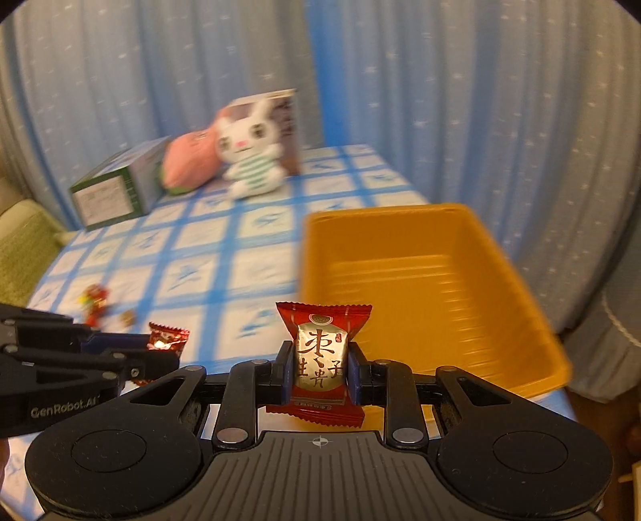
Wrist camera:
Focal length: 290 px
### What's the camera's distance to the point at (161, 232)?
51.8 centimeters.

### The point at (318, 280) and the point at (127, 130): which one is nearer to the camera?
The point at (318, 280).

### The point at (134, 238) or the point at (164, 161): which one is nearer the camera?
The point at (134, 238).

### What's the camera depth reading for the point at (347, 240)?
38.0 centimeters.

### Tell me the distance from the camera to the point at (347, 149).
75.2 centimeters.

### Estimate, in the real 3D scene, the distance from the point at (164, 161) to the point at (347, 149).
46.8 centimeters.

